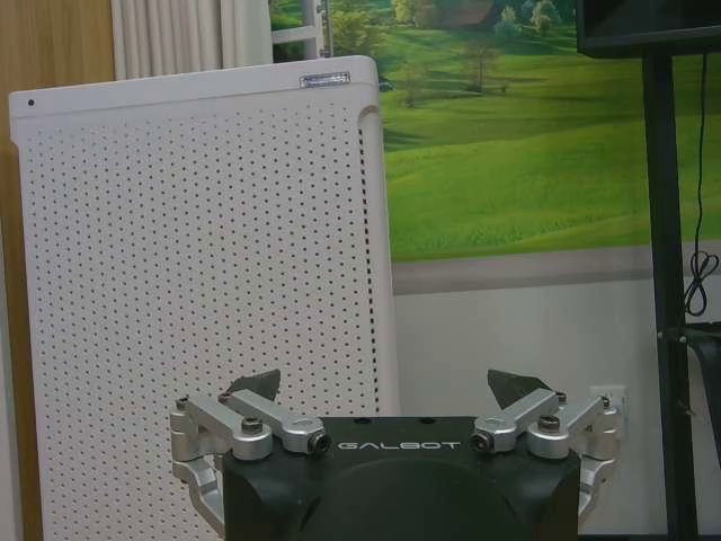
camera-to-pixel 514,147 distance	1090 millimeters
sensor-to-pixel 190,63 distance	1006 millimeters
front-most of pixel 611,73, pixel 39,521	pixel 39,521
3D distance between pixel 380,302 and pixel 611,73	897 millimeters
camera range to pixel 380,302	622 millimeters
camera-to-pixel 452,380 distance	1123 millimeters
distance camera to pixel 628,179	1064 millimeters
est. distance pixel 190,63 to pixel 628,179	1065 millimeters
